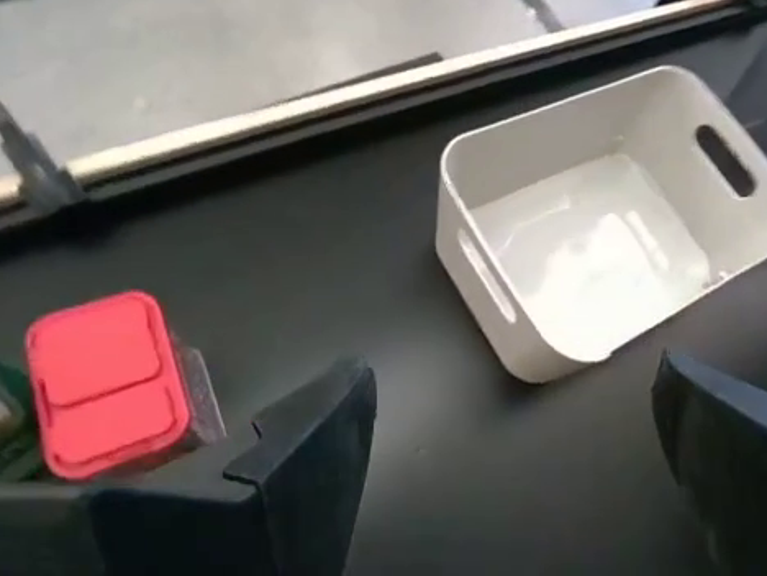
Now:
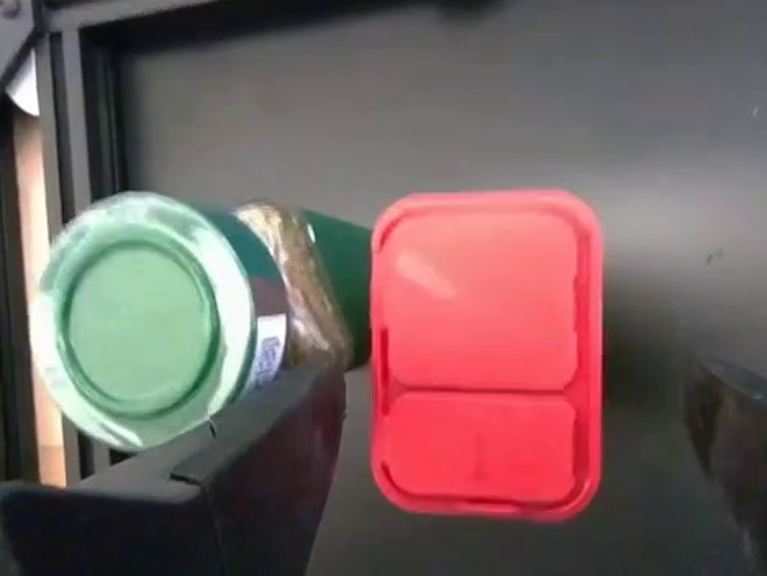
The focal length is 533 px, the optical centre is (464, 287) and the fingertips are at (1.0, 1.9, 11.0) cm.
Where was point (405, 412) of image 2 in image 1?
[63, 421]
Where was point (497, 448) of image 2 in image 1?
[121, 418]
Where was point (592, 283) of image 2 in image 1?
[155, 326]
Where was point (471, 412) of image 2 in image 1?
[102, 406]
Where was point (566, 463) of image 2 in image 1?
[165, 410]
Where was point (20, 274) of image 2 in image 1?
out of view
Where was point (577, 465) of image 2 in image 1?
[172, 409]
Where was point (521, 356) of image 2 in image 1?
[126, 367]
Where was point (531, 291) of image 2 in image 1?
[124, 335]
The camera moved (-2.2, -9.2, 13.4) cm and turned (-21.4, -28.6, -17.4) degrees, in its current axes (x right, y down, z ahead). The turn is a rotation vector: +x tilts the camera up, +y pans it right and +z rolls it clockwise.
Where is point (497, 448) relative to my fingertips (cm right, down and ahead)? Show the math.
Same point in image 1: (121, 418)
Lens distortion: small
Without the rotation = (121, 418) rotated by (21.4, 28.6, 17.4) degrees = (432, 155)
Parallax in y = 155 − 448 = -293 px
Pixels from centre = 155 − 287 = -132 px
Depth = (focal length × move down − pixels from centre × move ahead) ÷ parallax = (533 × (-9.2) − (-132) × 13.4) ÷ (-293) = (-4903.6 − (-1768.8)) ÷ (-293) = -3134.8 ÷ (-293) = 10.7 cm
Right of the camera = (x − centre x) × depth ÷ focal length = (497 − 464) × 10.7 ÷ 533 = 0.7 cm
Down from the camera = (y − centre y) × depth ÷ focal length = (448 − 287) × 10.7 ÷ 533 = 3.2 cm
From the fingertips = (right, down, depth) − fingertips = (0.7, 3.2, 10.7) − (1.0, 1.9, 11.0) = (-0.3, 1.3, -0.3) cm
Between the fingers? maybe
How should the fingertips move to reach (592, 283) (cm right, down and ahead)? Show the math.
Same point in image 1: (155, 326)
Lens distortion: small
Without the rotation = (155, 326) rotated by (21.4, 28.6, 17.4) degrees = (472, 79)
Parallax in y = 79 − 283 = -204 px
Pixels from centre = 79 − 287 = -208 px
Depth = (focal length × move down − pixels from centre × move ahead) ÷ parallax = (533 × (-9.2) − (-208) × 13.4) ÷ (-204) = (-4903.6 − (-2787.2)) ÷ (-204) = -2116.4 ÷ (-204) = 10.4 cm
Right of the camera = (x − centre x) × depth ÷ focal length = (592 − 464) × 10.4 ÷ 533 = 2.5 cm
Down from the camera = (y − centre y) × depth ÷ focal length = (283 − 287) × 10.4 ÷ 533 = -0.1 cm
From the fingertips = (right, down, depth) − fingertips = (2.5, -0.1, 10.4) − (1.0, 1.9, 11.0) = (1.5, -2.0, -0.6) cm
Between the fingers? no
